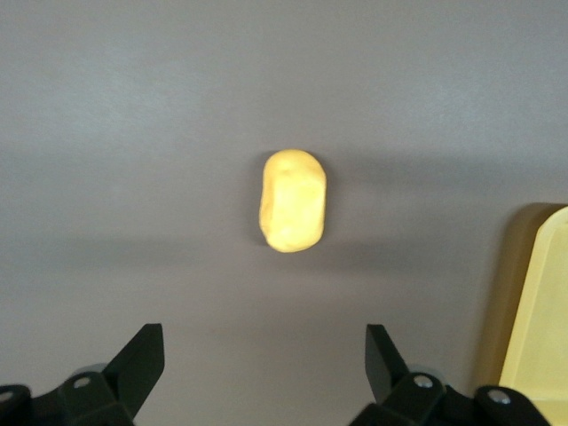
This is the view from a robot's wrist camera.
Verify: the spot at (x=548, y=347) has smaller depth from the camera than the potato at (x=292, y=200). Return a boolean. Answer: false
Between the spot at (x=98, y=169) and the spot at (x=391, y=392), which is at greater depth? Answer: the spot at (x=98, y=169)
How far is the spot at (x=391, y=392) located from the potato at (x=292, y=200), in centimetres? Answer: 19 centimetres
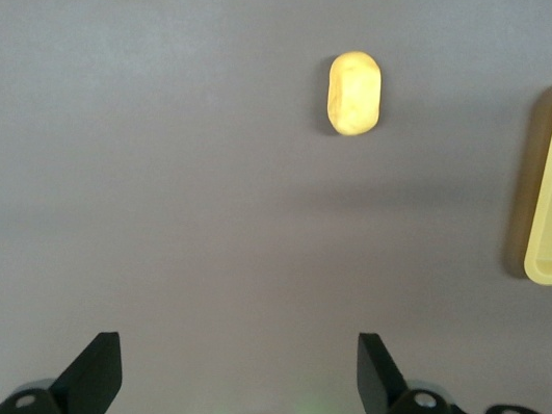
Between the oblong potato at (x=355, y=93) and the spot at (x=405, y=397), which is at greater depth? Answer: the oblong potato at (x=355, y=93)
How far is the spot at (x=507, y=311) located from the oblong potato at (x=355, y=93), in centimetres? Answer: 39 centimetres
